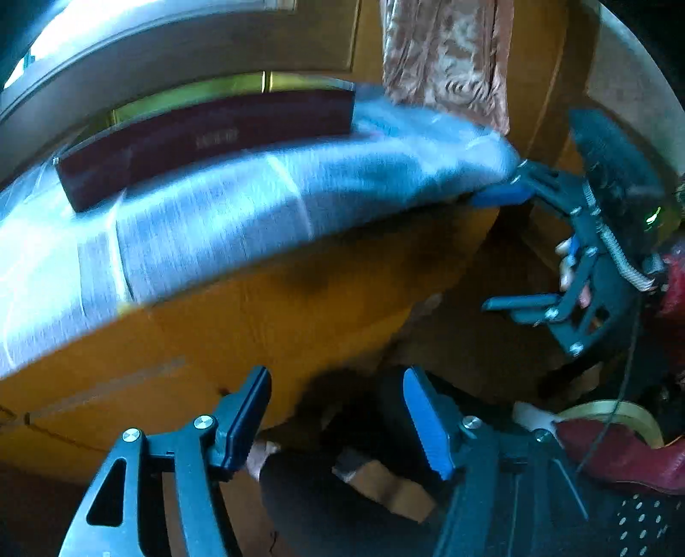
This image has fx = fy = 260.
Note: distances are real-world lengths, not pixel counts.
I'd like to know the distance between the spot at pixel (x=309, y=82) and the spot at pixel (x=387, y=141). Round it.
0.16 meters
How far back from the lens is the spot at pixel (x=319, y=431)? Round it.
0.68 meters
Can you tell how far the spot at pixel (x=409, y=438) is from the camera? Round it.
0.33 meters
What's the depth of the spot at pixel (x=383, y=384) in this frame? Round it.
0.40 meters
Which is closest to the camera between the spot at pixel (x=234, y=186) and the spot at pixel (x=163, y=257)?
the spot at pixel (x=163, y=257)
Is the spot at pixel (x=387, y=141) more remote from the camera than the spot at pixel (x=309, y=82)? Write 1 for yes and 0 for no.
0
